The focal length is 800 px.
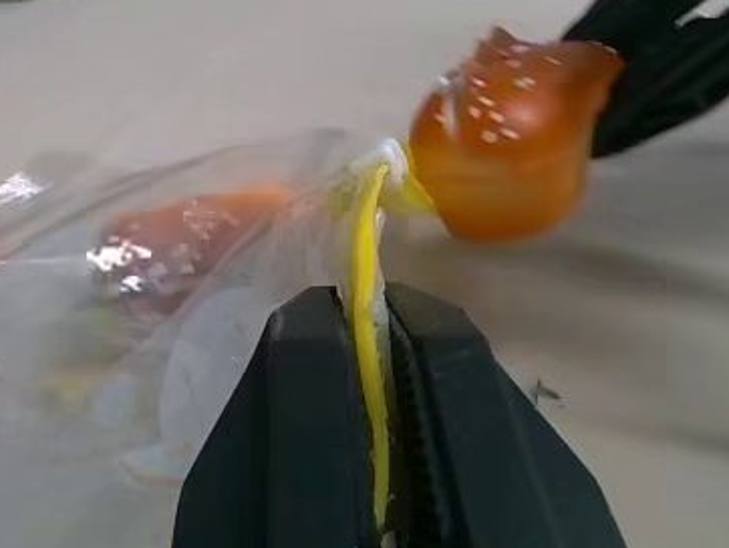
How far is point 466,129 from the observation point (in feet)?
0.65

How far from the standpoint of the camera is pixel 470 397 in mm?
73

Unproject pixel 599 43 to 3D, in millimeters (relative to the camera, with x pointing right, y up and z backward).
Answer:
(66, 65, -231)

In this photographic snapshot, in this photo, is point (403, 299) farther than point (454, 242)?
No

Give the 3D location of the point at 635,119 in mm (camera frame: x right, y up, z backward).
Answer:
(71, 41, -217)

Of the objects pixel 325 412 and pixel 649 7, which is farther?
pixel 649 7

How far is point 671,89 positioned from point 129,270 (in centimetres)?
16.5

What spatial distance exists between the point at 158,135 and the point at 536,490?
0.30 m

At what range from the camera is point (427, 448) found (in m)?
0.07

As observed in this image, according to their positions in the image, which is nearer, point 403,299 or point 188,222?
point 403,299

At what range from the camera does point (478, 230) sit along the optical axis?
21.5cm

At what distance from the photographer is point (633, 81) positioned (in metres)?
0.21

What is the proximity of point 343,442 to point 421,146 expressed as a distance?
0.489 feet

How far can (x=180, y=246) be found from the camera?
25.4cm

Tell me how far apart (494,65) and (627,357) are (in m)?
0.08

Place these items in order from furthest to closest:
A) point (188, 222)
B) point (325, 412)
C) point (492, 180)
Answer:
point (188, 222)
point (492, 180)
point (325, 412)

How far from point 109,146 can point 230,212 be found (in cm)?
11.0

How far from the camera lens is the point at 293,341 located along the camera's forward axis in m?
0.08

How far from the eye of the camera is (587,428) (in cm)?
18.8

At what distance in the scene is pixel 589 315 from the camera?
0.22 m

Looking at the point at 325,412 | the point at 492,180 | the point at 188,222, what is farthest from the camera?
the point at 188,222

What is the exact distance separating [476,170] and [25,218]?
0.18 meters

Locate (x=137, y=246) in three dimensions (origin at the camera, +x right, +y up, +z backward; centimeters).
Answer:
(-7.4, 0.9, -25.6)
